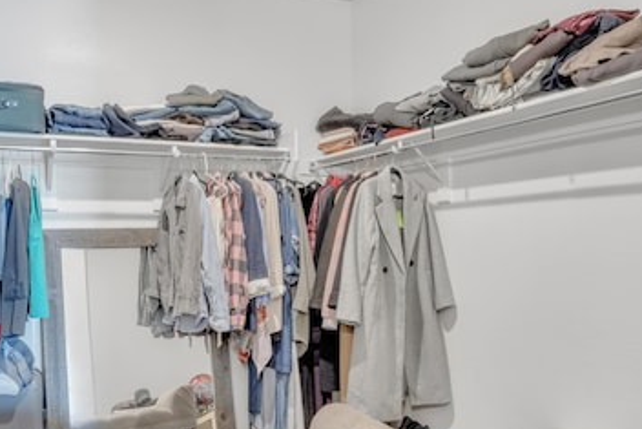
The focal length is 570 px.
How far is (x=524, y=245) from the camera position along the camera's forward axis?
8.33 ft

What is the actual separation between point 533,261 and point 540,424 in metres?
0.68

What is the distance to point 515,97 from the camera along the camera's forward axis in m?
2.28

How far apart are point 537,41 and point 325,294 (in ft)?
4.59

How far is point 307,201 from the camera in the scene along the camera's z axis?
3.15 meters

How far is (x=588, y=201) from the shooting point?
7.54 feet

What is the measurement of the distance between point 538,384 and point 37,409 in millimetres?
2257

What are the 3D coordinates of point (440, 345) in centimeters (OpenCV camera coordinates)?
(57, 64, 280)

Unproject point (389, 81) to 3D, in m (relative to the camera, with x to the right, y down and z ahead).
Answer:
(0.38, -0.76, 3.38)

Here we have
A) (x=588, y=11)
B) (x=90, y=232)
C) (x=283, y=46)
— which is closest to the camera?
(x=588, y=11)

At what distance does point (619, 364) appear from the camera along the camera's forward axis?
7.15 feet

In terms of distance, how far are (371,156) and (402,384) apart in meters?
1.19

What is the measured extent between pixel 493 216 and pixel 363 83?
4.39ft

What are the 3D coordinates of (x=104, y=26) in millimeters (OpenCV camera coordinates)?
(-1138, -981, 2929)

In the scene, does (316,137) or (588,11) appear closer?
(588,11)

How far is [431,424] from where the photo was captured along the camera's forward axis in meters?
2.95

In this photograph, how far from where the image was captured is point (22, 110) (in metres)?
2.37

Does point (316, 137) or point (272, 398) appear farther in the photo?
point (316, 137)

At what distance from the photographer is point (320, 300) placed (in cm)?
287

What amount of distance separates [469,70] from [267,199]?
110 centimetres

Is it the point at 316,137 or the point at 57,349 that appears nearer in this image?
the point at 57,349

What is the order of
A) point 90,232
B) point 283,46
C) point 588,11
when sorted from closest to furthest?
point 588,11 < point 90,232 < point 283,46

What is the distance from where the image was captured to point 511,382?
2.57 meters
